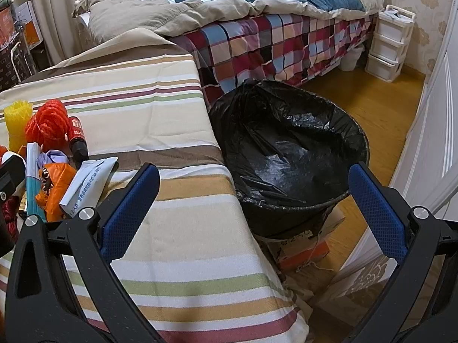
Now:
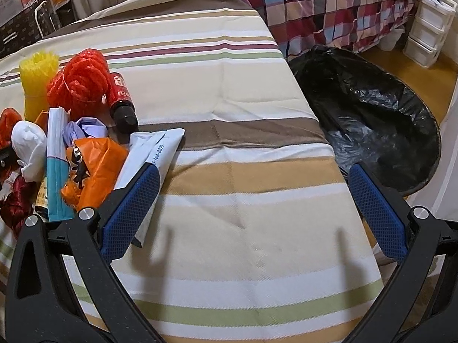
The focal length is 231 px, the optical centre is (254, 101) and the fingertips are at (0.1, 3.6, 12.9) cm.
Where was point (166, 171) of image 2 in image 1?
[103, 186]
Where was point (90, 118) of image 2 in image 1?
[56, 151]
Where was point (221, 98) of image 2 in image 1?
[146, 134]
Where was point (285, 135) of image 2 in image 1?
[187, 159]
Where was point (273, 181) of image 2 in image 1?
[174, 192]
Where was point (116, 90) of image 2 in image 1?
[73, 130]
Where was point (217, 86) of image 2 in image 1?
[145, 125]
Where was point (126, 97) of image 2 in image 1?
[80, 135]
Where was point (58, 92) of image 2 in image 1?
[33, 132]
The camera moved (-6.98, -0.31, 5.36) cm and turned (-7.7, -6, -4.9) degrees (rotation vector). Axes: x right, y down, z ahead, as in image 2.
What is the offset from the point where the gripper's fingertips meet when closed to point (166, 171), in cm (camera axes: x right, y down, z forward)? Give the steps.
In image 1: (103, 186)
Lens distortion: too large to triangulate
Estimated depth ~ 13.9 cm
Right of the camera ~ -5.8 cm
Down from the camera ~ 4.6 cm
From the fingertips = (right, down, depth) - fingertips = (-5.8, 4.6, 13.9) - (0.1, 3.6, 12.9) = (-5.9, 1.0, 1.0) cm
Between the fingers? no
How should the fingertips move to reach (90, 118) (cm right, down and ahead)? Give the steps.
In image 1: (56, 151)
Lens distortion: too large to triangulate
Estimated depth ~ 15.5 cm
Right of the camera ~ -13.6 cm
Down from the camera ~ 1.5 cm
From the fingertips = (right, down, depth) - fingertips = (-13.6, 1.5, 15.5) - (0.1, 3.6, 12.9) = (-13.7, -2.1, 2.6) cm
Between the fingers? no
